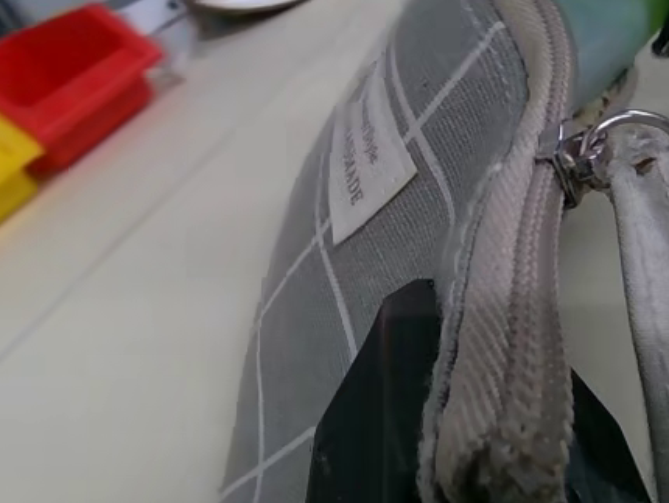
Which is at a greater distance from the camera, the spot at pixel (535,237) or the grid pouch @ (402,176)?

I'd go with the grid pouch @ (402,176).

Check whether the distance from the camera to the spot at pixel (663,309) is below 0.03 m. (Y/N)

N.

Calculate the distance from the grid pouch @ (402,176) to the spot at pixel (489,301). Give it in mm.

Close to 61 mm.

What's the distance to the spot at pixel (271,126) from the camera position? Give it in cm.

Close to 34.8 cm.

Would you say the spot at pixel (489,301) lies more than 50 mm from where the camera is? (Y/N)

Y.

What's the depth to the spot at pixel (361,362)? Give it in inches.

Close to 2.9 in.

